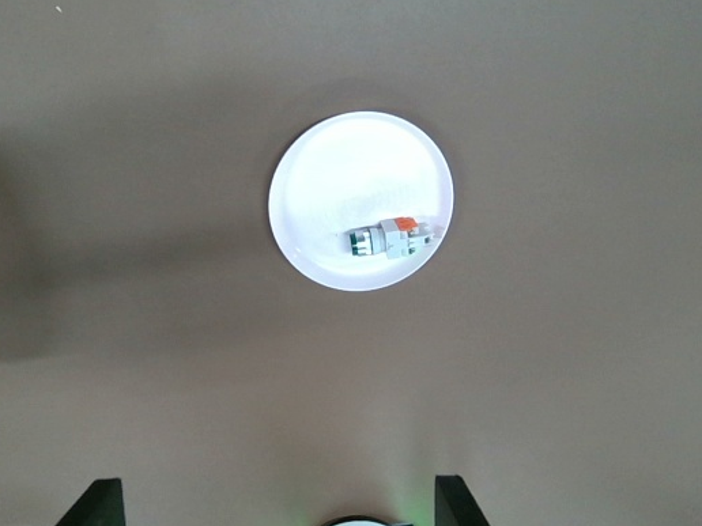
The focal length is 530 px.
Query: how far sideways is the white plate @ (363, 169) from the tool tip
Roughly is fine.
Result: 6 centimetres right.
Query: In the wrist image, what vertical offset does the white plate @ (363, 169) have from the end effector's pointing axis? Roughly is fine.
Result: That's 14 centimetres up, gripper frame.
Query: What's the approach distance from the fingertips to the white plate @ (363, 169)? Roughly is fine.
Result: 38 centimetres in the pointing direction.
